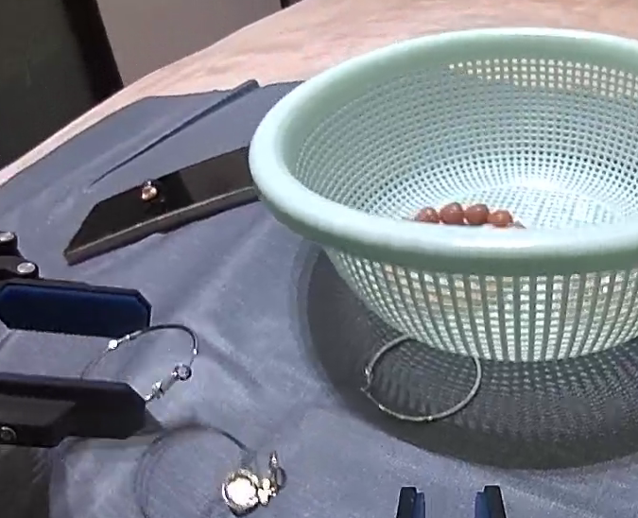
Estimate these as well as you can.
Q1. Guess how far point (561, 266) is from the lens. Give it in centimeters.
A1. 13.2cm.

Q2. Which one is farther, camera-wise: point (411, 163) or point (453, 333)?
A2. Point (411, 163).

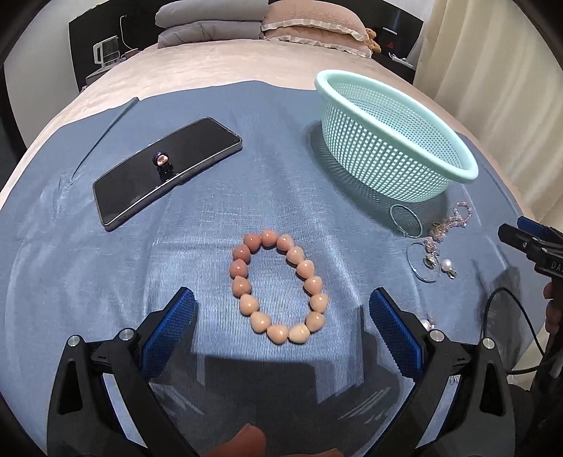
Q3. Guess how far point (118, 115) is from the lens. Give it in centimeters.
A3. 24.6cm.

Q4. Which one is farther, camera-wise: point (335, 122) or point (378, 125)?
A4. Point (335, 122).

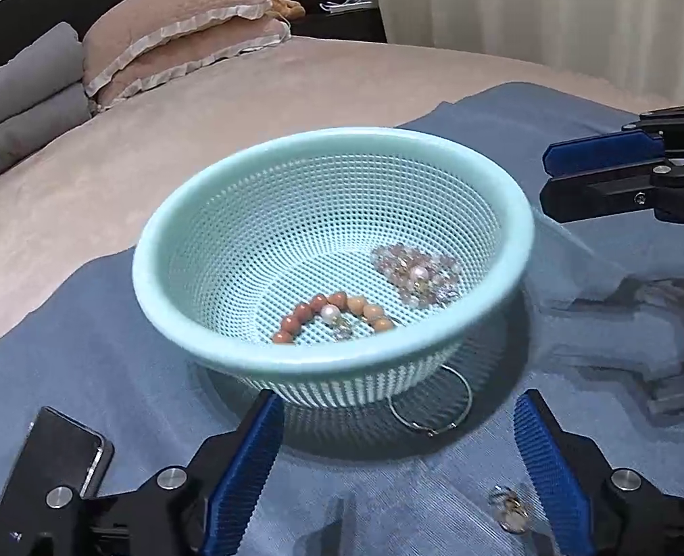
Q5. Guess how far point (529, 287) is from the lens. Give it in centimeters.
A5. 24.8cm.

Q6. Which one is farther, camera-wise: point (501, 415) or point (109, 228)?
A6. Point (109, 228).

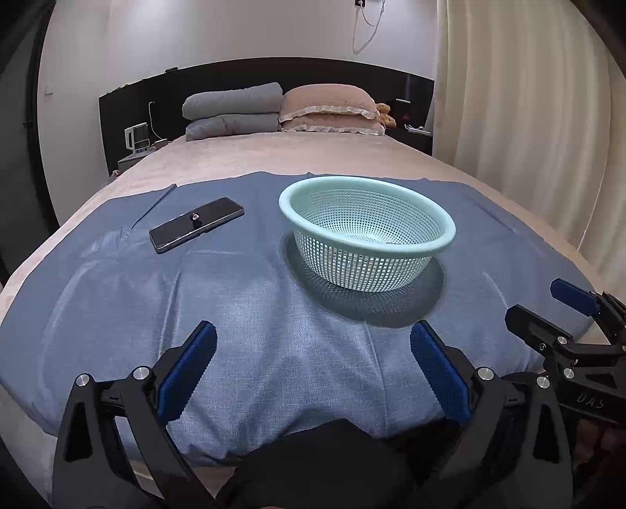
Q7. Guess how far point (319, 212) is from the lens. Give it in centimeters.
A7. 34.0cm.

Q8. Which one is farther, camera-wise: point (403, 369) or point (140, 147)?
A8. Point (140, 147).

